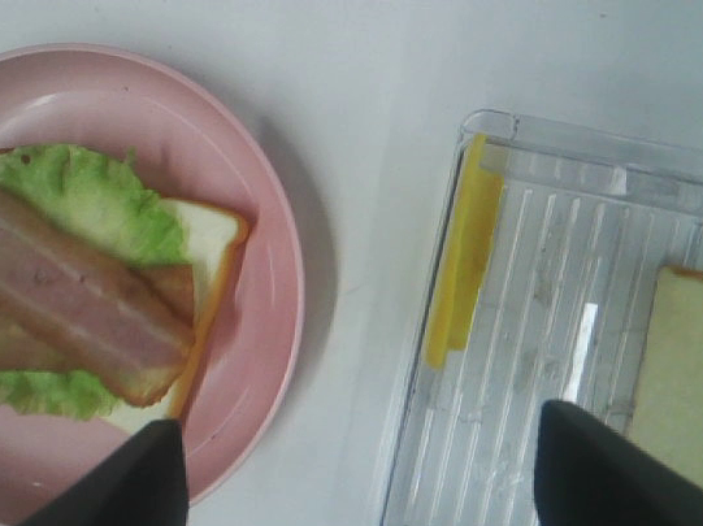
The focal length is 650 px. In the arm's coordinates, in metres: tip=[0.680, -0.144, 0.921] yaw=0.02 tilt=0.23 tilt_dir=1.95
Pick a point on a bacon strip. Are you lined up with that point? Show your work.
Bacon strip: at (76, 298)
Spot straight below the gripper: (371, 298)
Gap right in the image: about -0.124 m
Gap up in the image: about 0.002 m
Image right, in the arm's axes = (cos(yaw), sin(yaw)) = (cos(0.02), sin(0.02)) = (1.000, 0.020)
Image up, in the arm's axes = (-sin(yaw), cos(yaw)) = (-0.020, 1.000)
Move = gap right * image right + gap up * image up = -0.124 * (1.000, 0.020) + 0.002 * (-0.020, 1.000) = (-0.124, 0.000) m
New position = tip + move = (0.680, -0.144) + (-0.124, 0.000) = (0.556, -0.144) m
Distance to move = sqrt((-0.124)^2 + 0.000^2) = 0.124 m
Lined up (within 0.02 m)? 0.124 >= 0.02, so no
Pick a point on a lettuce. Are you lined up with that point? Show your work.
Lettuce: at (90, 194)
Spot straight below the gripper: (371, 298)
Gap right in the image: about -0.120 m
Gap up in the image: about 0.046 m
Image right, in the arm's axes = (cos(yaw), sin(yaw)) = (cos(0.02), sin(0.02)) = (1.000, 0.020)
Image up, in the arm's axes = (-sin(yaw), cos(yaw)) = (-0.020, 1.000)
Move = gap right * image right + gap up * image up = -0.120 * (1.000, 0.020) + 0.046 * (-0.020, 1.000) = (-0.121, 0.044) m
New position = tip + move = (0.680, -0.144) + (-0.121, 0.044) = (0.559, -0.100) m
Distance to move = sqrt((-0.121)^2 + 0.044^2) = 0.129 m
Lined up (within 0.02 m)? 0.129 >= 0.02, so no
